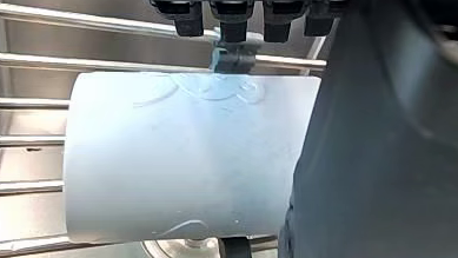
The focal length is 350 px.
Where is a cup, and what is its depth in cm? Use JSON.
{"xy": [181, 156], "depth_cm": 13.5}
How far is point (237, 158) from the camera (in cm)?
13.8
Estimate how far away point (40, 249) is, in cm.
14.1
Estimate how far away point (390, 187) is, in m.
0.052
